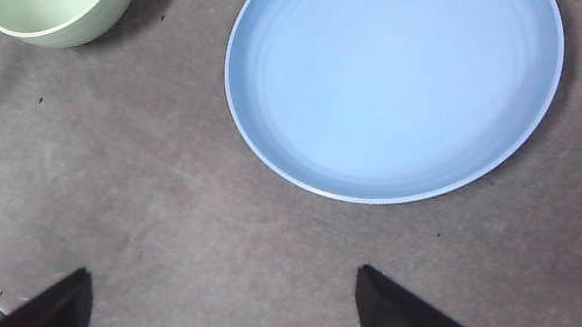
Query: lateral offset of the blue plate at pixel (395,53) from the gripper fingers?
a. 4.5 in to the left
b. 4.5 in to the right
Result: b
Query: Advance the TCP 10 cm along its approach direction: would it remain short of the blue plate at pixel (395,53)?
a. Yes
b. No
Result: a
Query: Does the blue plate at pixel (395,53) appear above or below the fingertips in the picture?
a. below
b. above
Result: b
